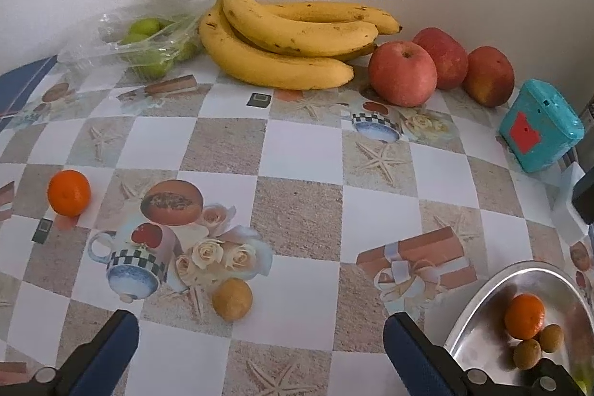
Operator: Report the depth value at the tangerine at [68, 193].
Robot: Somewhere near 20.6 cm.
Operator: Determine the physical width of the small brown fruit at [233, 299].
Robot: Around 2.6 cm, I'd say.
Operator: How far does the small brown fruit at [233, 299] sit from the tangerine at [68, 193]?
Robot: Roughly 16.1 cm in a straight line.
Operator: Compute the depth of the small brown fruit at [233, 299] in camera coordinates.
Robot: The camera is 17.5 cm from the small brown fruit at [233, 299].
